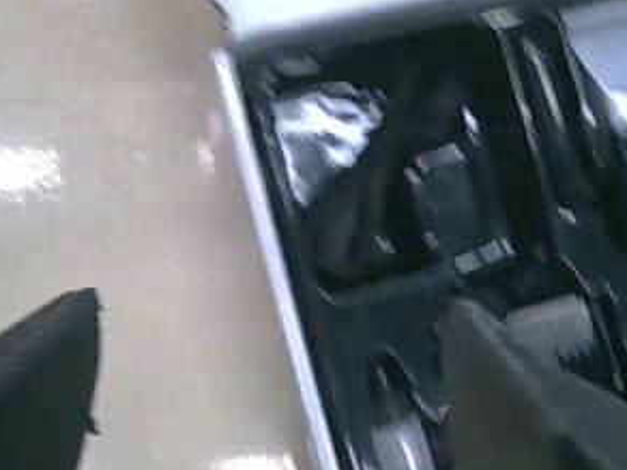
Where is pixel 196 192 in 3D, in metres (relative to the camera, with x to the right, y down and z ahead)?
(-0.051, -0.019, 0.368)

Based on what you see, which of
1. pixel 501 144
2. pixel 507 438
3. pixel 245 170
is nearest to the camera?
pixel 507 438

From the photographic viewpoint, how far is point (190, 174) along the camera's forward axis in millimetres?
368

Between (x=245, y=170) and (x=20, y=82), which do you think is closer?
(x=245, y=170)

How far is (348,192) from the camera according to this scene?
0.359 metres

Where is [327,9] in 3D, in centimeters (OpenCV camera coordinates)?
(0.5, -8.6, 31.3)

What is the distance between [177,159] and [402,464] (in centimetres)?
15.8

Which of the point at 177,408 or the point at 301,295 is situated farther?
the point at 177,408

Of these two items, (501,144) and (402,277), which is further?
(501,144)

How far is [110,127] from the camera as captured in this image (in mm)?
363

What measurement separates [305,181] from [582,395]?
255 millimetres

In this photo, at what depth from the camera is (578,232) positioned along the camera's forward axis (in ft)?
1.120

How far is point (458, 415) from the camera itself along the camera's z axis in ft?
0.438

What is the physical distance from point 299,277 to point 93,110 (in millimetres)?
123

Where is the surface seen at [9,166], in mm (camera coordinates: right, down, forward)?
(-130, -30, 356)

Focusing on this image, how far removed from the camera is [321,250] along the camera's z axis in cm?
35.7

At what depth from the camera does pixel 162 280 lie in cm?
36.5

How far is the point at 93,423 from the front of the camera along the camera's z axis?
358mm

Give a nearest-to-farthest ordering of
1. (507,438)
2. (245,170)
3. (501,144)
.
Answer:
(507,438)
(245,170)
(501,144)

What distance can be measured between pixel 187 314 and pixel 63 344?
0.241m

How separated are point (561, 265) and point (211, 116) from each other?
0.532 feet

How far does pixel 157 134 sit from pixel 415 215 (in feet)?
0.388

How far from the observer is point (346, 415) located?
31.9 centimetres
